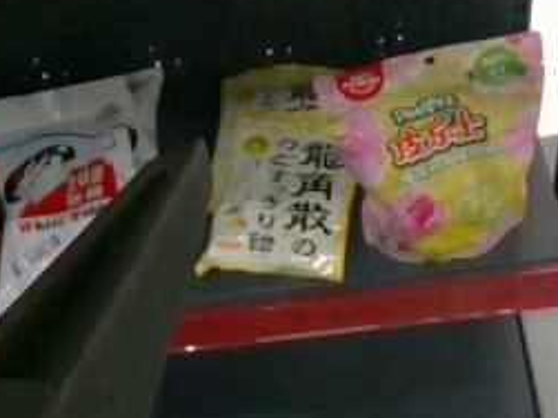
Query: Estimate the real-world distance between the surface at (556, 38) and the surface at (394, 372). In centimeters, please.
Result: I'd say 90.9 centimeters.
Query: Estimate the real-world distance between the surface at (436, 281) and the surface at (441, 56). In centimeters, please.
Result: I'd say 21.6 centimeters.
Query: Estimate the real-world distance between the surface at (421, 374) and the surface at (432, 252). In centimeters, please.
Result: I'd say 43.6 centimeters.
